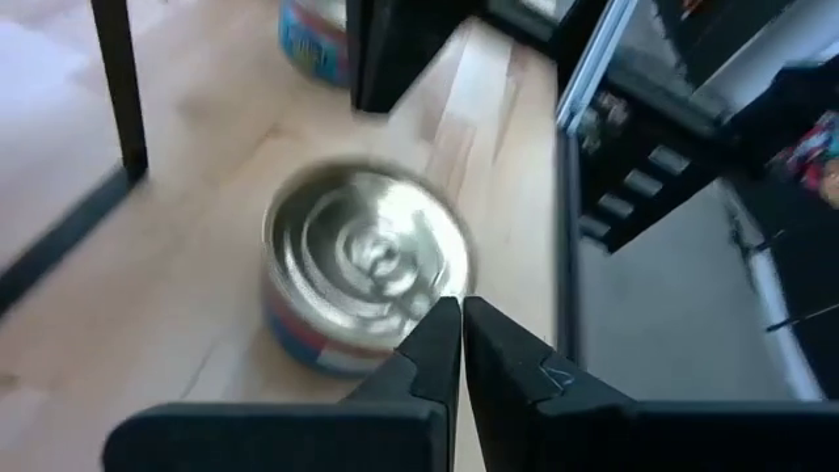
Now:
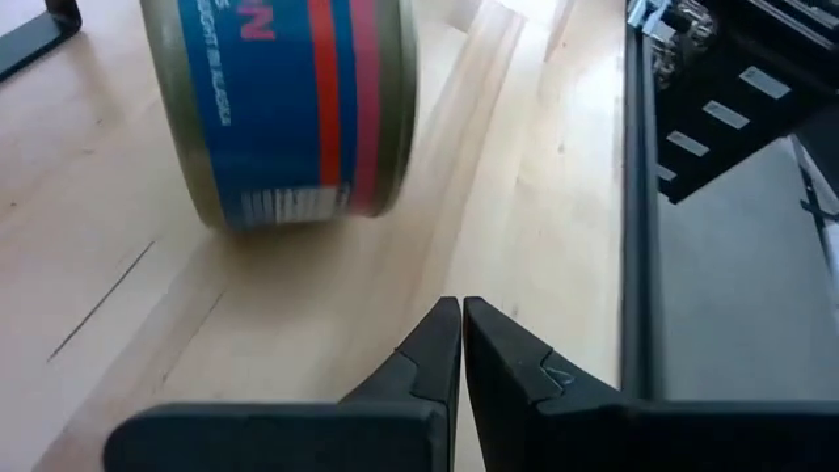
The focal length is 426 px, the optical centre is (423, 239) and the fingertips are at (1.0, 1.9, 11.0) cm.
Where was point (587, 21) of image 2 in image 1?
[524, 125]
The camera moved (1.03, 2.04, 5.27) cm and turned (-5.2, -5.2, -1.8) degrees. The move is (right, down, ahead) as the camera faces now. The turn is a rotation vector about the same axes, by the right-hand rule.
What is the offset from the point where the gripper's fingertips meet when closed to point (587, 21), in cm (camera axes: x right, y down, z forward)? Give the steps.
Same point in image 1: (524, 125)
Lens distortion: small
Corrected for the turn = (524, 125) rotated by (5.2, 5.2, 1.8) degrees = (574, 83)
Shift in y = 83 - 21 = 62 px
Pixels from centre = 83 - 239 = -156 px
Depth = (focal length * move down - pixels from centre * move ahead) / shift = (426 * 2.04 - (-156) * 5.27) / 62 = (869.04 - (-822.12)) / 62 = 1691.16 / 62 = 27.3 cm
Right of the camera ~ 10.7 cm
Down from the camera ~ -14.2 cm
Offset = (right, down, depth) - fingertips = (10.7, -14.2, 27.3) - (1.0, 1.9, 11.0) = (9.7, -16.1, 16.3) cm
Between the fingers? no
